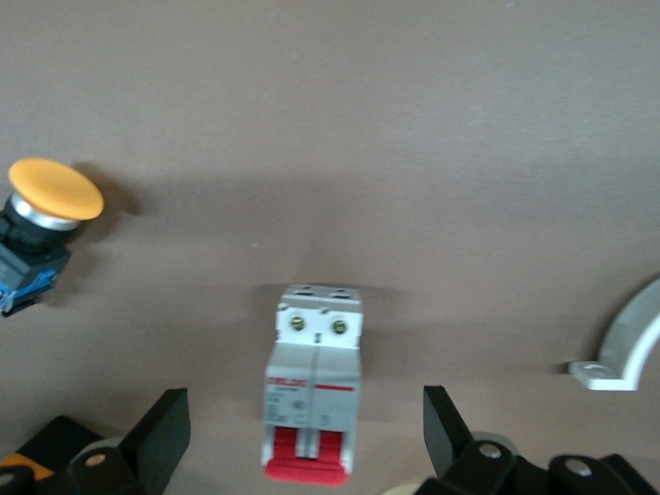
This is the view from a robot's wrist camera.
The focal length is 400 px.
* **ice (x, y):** ice not visible
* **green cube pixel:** not in frame
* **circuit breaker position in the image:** x=311, y=398
